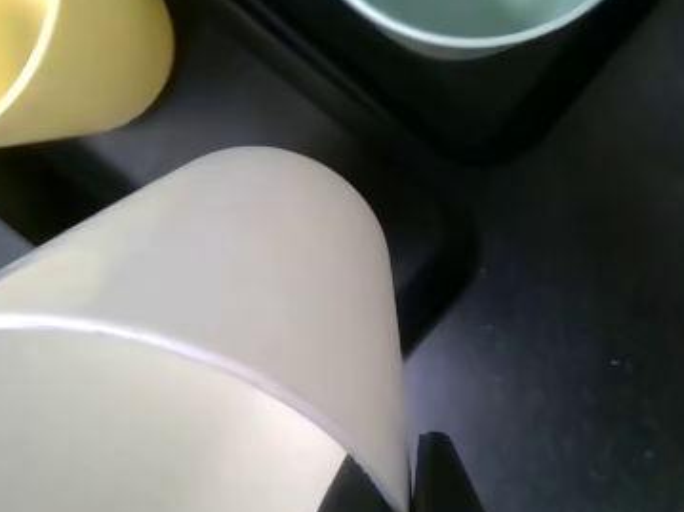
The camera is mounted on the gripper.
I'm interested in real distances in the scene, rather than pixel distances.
- straight-line distance the spot at (126,259) to the spot at (412,94): 14 cm.
- the spot at (301,126) camera depth: 20 cm.
- the spot at (296,33) depth from viewpoint: 19 cm.
- farther from lens, the spot at (58,29) or the spot at (482,467): The spot at (482,467).
